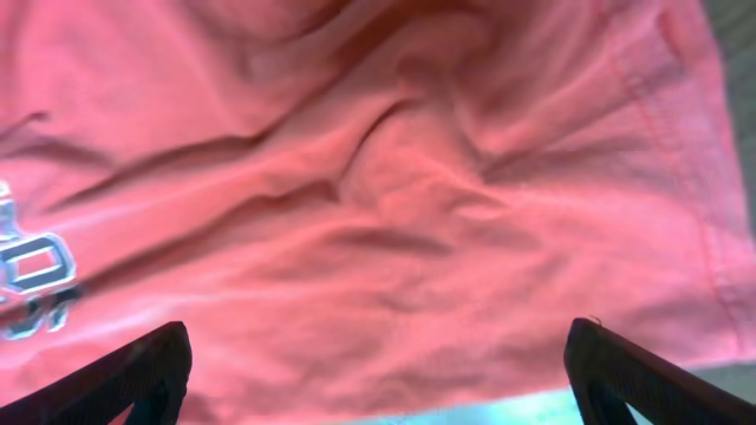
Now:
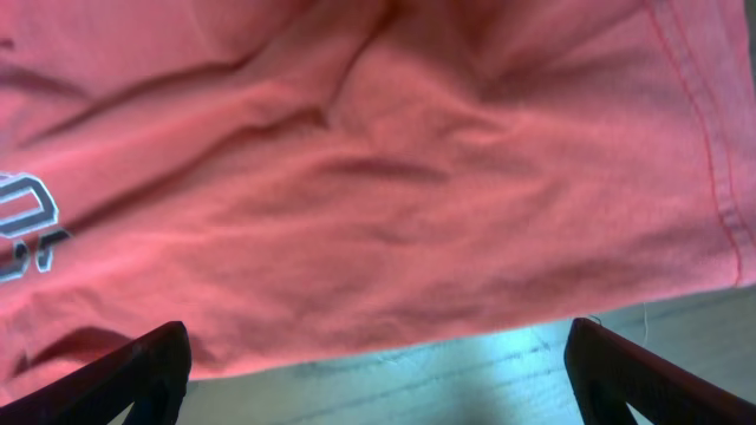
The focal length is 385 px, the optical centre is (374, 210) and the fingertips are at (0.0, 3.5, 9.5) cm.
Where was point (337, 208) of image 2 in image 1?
[346, 276]
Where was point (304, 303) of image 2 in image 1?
[310, 367]
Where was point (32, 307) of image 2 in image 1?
[39, 365]
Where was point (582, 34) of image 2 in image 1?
[577, 122]
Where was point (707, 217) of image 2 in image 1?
[704, 293]
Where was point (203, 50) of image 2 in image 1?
[223, 124]
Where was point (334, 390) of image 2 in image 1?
out of view
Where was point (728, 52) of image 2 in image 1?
[713, 141]
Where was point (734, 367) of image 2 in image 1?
out of view
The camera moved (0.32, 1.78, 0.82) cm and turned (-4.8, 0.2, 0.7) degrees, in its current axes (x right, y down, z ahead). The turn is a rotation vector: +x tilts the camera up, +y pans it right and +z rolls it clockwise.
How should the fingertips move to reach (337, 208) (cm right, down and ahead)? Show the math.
Match in image 1: (346, 276)
Lens distortion: small
Without the rotation = (346, 276) rotated by (4.8, -0.2, -0.7) degrees = (346, 244)
Parallax in y = 244 - 208 = 36 px
Pixels from centre = 244 - 210 = 34 px
Depth = (focal length × move down - pixels from centre × move ahead) / parallax = (385 × 1.78 - 34 × 0.82) / 36 = (685.3 - 27.88) / 36 = 657.42 / 36 = 18.3 cm
Right of the camera = (x - centre x) × depth / focal length = (337 - 374) × 18.3 / 385 = -1.8 cm
Down from the camera = (y - centre y) × depth / focal length = (208 - 210) × 18.3 / 385 = -0.1 cm
Offset = (right, down, depth) - fingertips = (-1.8, -0.1, 18.3) - (0.0, 3.5, 9.5) = (-1.8, -3.6, 8.8) cm
Between the fingers? no
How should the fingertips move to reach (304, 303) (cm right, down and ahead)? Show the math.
Match in image 1: (310, 367)
Lens distortion: small
Without the rotation = (310, 367) rotated by (4.8, -0.2, -0.7) degrees = (312, 331)
Parallax in y = 331 - 303 = 28 px
Pixels from centre = 331 - 210 = 121 px
Depth = (focal length × move down - pixels from centre × move ahead) / parallax = (385 × 1.78 - 121 × 0.82) / 28 = (685.3 - 99.22) / 28 = 586.08 / 28 = 20.9 cm
Right of the camera = (x - centre x) × depth / focal length = (304 - 374) × 20.9 / 385 = -3.8 cm
Down from the camera = (y - centre y) × depth / focal length = (303 - 210) × 20.9 / 385 = 5.0 cm
Offset = (right, down, depth) - fingertips = (-3.8, 5.0, 20.9) - (0.0, 3.5, 9.5) = (-3.8, 1.5, 11.4) cm
Between the fingers? no
